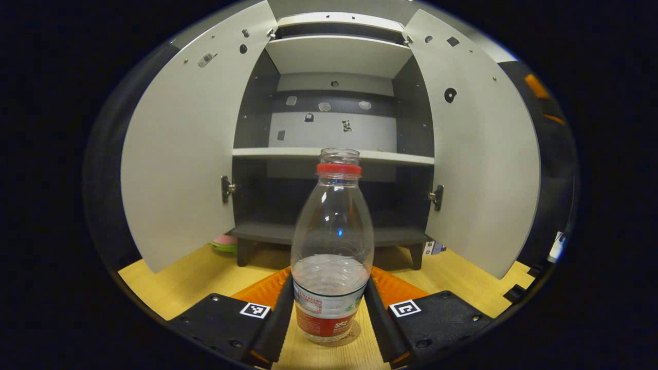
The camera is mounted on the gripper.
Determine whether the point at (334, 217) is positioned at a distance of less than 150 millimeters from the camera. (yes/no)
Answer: Yes
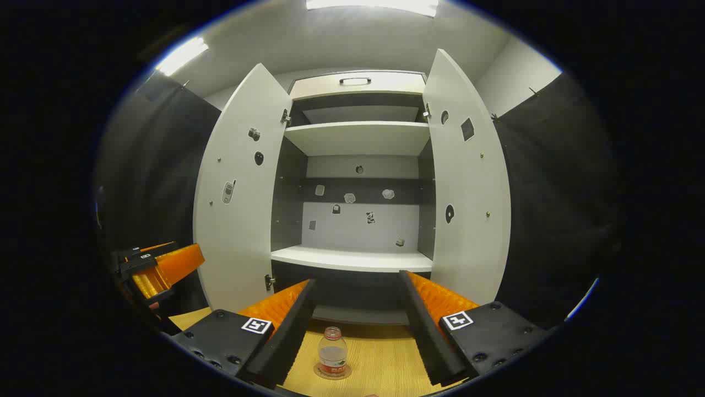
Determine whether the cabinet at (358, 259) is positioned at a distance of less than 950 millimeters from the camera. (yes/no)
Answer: Yes
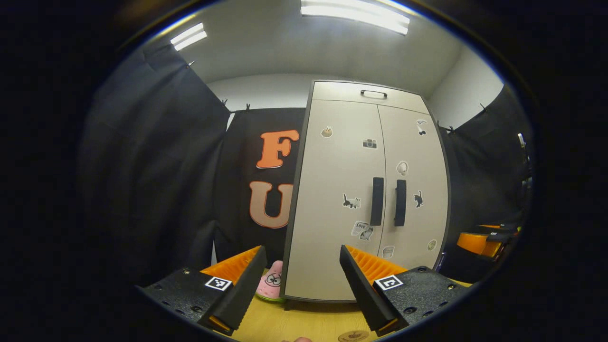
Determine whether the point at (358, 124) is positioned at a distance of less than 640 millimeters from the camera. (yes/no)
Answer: Yes
